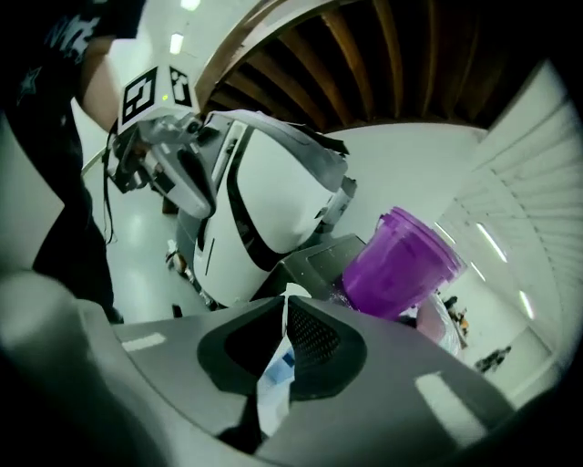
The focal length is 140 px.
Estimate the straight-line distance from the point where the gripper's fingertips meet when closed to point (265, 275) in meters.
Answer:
0.45

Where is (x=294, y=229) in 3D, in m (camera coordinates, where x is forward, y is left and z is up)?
(0.470, -0.017, 0.001)

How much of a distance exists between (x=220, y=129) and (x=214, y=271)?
583mm

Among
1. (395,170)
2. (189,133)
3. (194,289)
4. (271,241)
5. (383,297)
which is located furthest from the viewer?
(395,170)

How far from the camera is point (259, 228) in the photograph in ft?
1.49

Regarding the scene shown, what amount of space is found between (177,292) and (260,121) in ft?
3.55

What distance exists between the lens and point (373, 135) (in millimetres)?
1165

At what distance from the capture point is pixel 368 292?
0.635 ft

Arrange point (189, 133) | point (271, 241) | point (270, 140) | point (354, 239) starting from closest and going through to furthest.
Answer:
point (189, 133) < point (270, 140) < point (271, 241) < point (354, 239)

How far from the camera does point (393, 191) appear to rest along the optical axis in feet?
3.93

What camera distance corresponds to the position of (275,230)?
455 millimetres

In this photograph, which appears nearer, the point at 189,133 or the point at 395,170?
the point at 189,133

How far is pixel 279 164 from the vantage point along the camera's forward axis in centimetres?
37.4

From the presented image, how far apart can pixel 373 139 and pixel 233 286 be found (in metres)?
1.77

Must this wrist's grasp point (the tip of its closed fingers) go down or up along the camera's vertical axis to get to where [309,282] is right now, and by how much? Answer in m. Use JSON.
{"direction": "down", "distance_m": 0.028}

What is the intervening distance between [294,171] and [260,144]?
0.442 ft

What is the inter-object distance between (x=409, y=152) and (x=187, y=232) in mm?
1931

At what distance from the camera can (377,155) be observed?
1.19 m

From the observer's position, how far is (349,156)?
135.2 cm

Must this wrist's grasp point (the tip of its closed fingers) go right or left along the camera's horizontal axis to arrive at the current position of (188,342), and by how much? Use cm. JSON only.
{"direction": "left", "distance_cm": 3.6}

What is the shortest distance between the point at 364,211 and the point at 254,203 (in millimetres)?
1339

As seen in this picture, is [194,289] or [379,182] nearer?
[194,289]

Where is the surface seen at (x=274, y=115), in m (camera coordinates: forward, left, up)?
(1.160, 0.153, 1.163)

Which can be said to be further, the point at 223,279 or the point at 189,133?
the point at 223,279

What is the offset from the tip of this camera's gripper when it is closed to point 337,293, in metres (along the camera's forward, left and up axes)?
(0.105, -0.087, -0.053)

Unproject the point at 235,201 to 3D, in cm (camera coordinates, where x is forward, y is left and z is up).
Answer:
(44.3, 18.3, 9.7)

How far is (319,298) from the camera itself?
182mm
